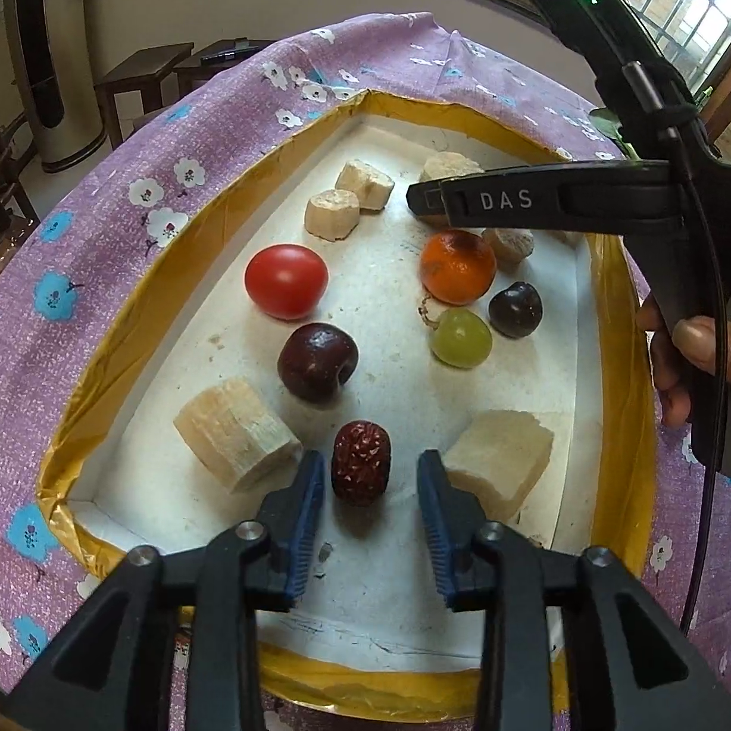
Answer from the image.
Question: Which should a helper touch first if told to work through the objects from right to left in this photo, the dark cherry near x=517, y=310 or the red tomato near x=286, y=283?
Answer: the dark cherry

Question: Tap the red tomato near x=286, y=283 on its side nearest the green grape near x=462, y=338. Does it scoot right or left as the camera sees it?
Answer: left

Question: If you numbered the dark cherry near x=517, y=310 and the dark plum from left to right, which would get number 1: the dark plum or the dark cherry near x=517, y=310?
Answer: the dark plum

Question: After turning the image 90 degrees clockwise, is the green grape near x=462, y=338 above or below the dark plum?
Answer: below

